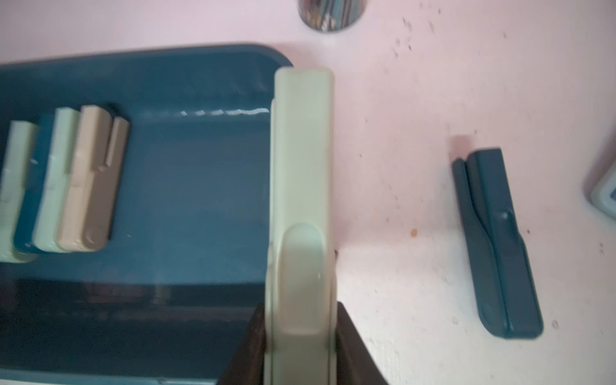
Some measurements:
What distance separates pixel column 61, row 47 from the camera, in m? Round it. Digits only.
0.31

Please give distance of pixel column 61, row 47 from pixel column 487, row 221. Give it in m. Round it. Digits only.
0.56

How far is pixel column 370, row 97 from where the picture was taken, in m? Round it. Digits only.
0.24

